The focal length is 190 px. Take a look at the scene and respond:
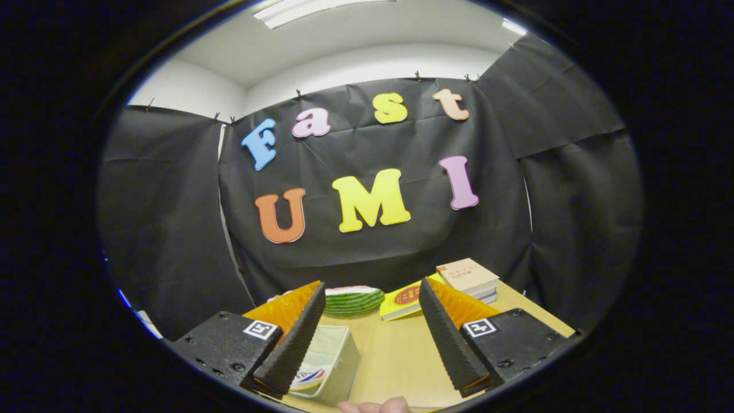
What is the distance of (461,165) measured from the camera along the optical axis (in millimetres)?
722

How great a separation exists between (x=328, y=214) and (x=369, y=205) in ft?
0.56

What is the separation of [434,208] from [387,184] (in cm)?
22.1

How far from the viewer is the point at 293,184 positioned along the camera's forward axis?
0.76m

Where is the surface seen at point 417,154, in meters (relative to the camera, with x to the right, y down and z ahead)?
(0.190, -0.288, 0.737)

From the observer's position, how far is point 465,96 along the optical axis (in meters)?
0.72

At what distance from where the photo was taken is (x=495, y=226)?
2.384 feet

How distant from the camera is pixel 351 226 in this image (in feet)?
2.44

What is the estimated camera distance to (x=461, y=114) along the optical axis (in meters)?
0.72

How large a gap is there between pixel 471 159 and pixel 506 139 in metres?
0.25

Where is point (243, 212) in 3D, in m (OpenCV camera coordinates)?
(-0.606, -0.008, 0.741)

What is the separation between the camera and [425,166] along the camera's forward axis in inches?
28.98

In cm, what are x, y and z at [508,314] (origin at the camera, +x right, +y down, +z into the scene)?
(7.1, 6.0, 6.4)

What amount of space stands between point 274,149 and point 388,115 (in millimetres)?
568

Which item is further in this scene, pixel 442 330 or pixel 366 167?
pixel 366 167

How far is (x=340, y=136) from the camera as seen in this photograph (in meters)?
0.75

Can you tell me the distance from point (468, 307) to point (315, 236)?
2.359ft

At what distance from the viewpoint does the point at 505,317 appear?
2.47 inches

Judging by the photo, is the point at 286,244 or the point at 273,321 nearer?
the point at 273,321

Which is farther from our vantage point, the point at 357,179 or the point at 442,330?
the point at 357,179

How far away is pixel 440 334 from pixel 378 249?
657 mm
